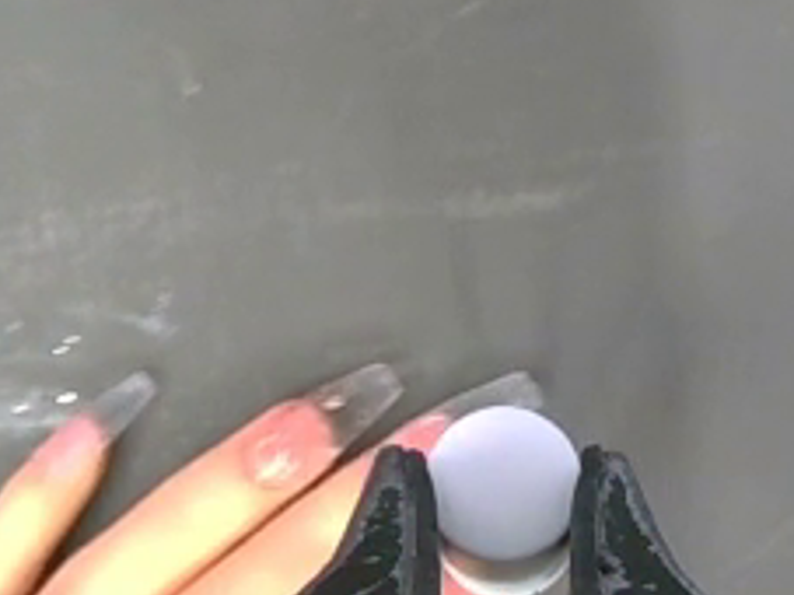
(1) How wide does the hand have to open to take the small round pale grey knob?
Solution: roughly 13mm
